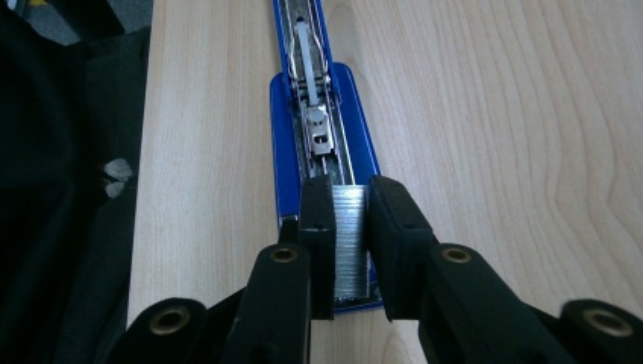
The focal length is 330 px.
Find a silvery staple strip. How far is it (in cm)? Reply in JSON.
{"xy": [349, 228], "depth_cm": 9.7}
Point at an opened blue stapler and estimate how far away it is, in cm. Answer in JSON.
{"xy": [322, 120], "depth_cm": 15.5}
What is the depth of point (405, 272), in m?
0.075
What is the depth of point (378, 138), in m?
0.185
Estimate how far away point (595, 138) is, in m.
0.175
